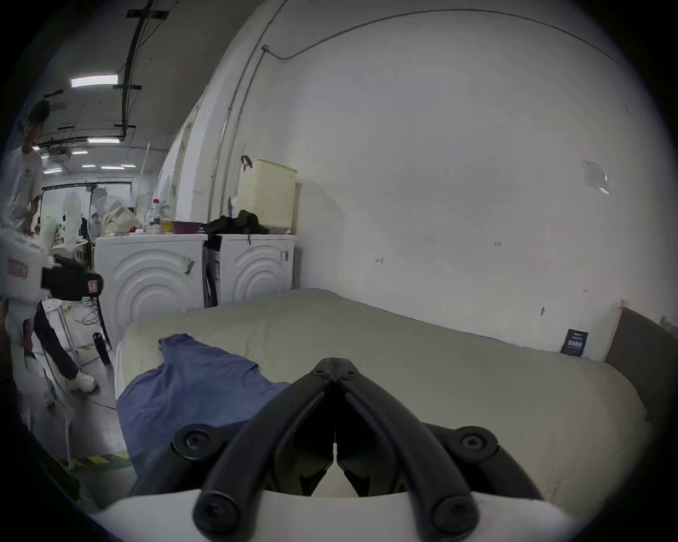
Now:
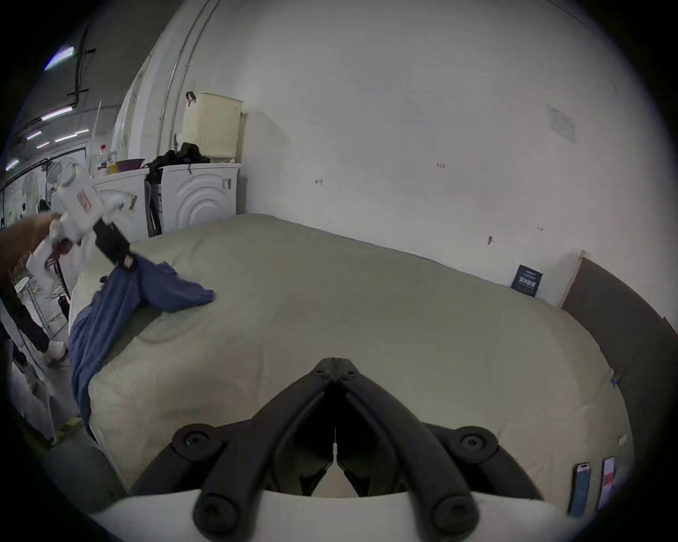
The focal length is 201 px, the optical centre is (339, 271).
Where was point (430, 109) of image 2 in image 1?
[484, 185]
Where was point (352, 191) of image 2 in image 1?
[413, 272]
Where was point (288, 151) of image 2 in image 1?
[346, 228]
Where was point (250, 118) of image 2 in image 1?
[304, 188]
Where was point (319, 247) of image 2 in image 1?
[389, 335]
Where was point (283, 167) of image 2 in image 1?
[341, 243]
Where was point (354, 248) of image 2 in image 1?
[420, 333]
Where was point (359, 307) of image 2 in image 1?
[445, 407]
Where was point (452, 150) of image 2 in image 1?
[507, 227]
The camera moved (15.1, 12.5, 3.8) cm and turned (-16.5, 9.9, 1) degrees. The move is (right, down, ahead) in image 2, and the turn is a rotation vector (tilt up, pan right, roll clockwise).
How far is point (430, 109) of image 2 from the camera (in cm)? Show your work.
Same point in image 1: (484, 185)
Lens distortion: too large to triangulate
Depth by eye ≈ 70.9 cm
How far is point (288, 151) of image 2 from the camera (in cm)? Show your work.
Same point in image 1: (346, 228)
Lens distortion: too large to triangulate
Depth by eye ≈ 110.6 cm
